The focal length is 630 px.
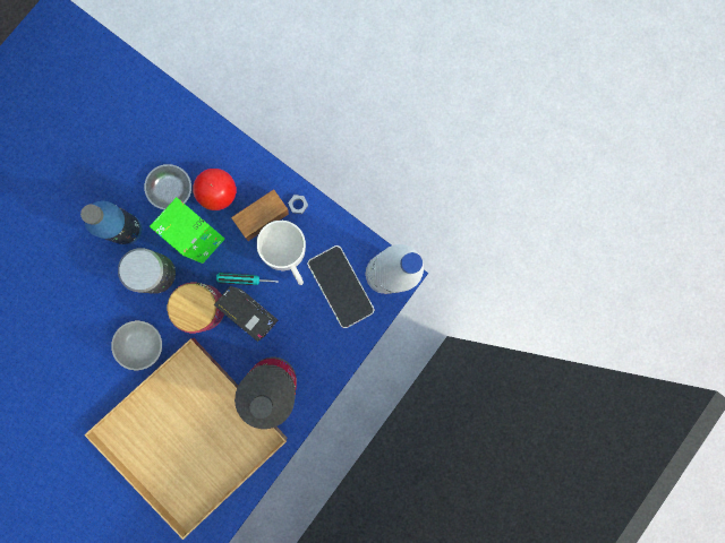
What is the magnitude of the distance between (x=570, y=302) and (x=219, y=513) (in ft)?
4.571

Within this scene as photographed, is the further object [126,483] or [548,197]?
[548,197]

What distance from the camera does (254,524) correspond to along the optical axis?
1967mm

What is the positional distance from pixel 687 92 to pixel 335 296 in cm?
168.5

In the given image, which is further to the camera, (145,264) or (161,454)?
(161,454)

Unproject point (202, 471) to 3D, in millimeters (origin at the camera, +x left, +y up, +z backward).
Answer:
(290, -362, -1139)

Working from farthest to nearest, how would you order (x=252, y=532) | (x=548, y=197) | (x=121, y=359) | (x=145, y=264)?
(x=548, y=197) > (x=252, y=532) > (x=121, y=359) > (x=145, y=264)

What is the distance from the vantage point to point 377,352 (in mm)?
2033

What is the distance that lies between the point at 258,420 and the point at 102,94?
68.9cm

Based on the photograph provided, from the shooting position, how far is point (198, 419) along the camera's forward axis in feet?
3.752

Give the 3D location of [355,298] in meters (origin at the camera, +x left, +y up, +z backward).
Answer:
(0.014, -0.050, -1.177)

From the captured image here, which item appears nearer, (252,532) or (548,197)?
(252,532)

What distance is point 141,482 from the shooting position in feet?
3.702

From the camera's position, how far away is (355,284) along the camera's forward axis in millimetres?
1178

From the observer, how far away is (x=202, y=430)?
45.01 inches

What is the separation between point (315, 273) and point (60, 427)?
0.531 metres

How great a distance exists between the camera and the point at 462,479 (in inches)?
46.09

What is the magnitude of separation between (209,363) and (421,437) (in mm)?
643

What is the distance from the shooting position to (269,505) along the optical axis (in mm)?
1975

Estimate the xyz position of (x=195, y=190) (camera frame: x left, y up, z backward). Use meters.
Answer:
(0.296, 0.143, -1.114)

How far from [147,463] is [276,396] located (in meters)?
0.394

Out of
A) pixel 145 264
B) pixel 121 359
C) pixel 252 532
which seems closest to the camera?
pixel 145 264

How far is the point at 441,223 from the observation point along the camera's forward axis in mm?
2076
